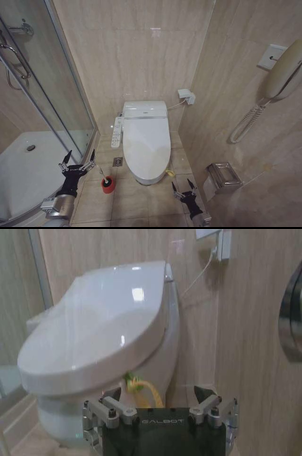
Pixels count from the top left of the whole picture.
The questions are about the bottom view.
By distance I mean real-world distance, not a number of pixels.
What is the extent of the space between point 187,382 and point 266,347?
51.2 cm

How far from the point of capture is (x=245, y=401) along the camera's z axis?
1.901 ft

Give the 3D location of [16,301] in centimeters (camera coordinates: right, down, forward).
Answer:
(-79.2, -18.3, 87.8)

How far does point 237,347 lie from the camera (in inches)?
25.33

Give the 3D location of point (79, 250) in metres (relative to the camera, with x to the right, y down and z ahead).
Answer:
(-0.421, -0.400, 0.870)

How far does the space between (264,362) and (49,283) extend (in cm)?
112.5

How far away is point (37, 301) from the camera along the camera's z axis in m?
0.953

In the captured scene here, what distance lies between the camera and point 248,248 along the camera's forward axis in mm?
552

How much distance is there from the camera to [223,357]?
0.824 metres

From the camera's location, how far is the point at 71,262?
0.888 m

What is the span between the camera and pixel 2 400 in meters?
0.797

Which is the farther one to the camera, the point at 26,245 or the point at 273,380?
the point at 26,245

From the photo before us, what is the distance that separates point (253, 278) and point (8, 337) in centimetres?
120.7

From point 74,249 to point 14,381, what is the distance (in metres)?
0.672

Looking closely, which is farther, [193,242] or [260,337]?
[193,242]

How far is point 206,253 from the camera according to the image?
782mm

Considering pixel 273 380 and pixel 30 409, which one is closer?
pixel 273 380
